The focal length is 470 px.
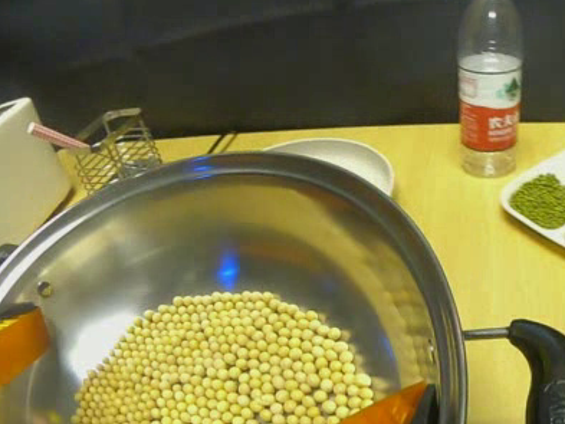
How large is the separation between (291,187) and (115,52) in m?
0.598

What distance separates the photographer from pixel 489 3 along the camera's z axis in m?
0.341

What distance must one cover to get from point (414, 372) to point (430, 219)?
0.883ft

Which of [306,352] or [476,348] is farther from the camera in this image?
[476,348]

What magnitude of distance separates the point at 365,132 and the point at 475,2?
0.841 feet

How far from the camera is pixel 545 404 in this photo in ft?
0.321

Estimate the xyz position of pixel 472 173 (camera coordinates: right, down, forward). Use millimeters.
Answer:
(193, -46, 442)

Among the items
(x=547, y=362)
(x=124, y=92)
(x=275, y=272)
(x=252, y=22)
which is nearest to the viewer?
(x=547, y=362)

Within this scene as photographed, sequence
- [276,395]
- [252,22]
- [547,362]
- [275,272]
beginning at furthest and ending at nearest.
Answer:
[252,22]
[275,272]
[276,395]
[547,362]

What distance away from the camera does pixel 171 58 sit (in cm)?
64.3

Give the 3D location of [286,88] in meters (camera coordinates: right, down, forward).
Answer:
(-0.003, -0.183, 0.606)

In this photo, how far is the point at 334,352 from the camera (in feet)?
0.681

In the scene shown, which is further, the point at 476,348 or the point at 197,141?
the point at 197,141

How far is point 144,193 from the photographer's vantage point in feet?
0.901

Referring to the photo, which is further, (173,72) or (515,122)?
(173,72)

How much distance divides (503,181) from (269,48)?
35.7cm

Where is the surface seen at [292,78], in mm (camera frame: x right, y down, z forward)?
(3, -195, 592)

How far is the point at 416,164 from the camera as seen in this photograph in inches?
19.34

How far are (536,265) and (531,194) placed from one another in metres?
0.090

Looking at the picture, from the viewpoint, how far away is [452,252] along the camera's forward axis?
36.3cm

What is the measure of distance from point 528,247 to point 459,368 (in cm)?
26.5

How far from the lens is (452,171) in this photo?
45.9 cm

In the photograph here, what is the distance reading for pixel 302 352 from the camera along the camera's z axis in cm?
21.5
